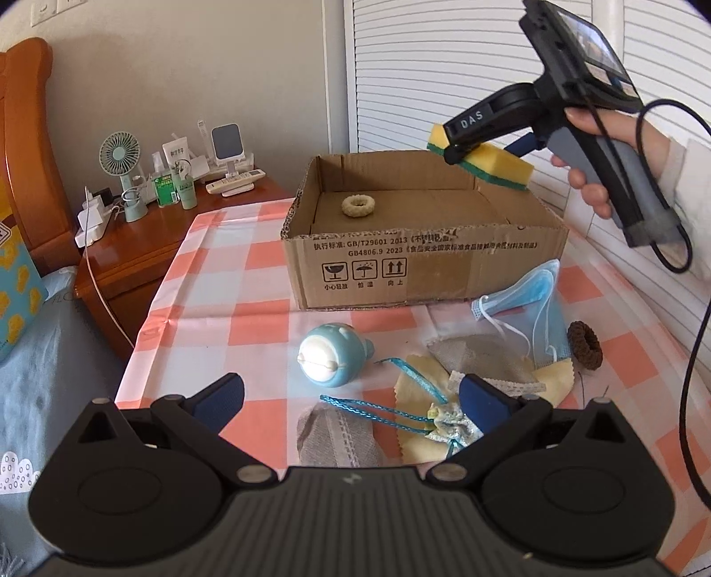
[request] Tap the blue face mask on its right side, camera view. Does the blue face mask end up closer or farther, relative to the blue-and-white round toy?
[reply] Closer
[request] If a tool must reach the blue face mask from the side not facing the blue-and-white round toy, is that left or right, from the camera's view?
[reply] Right
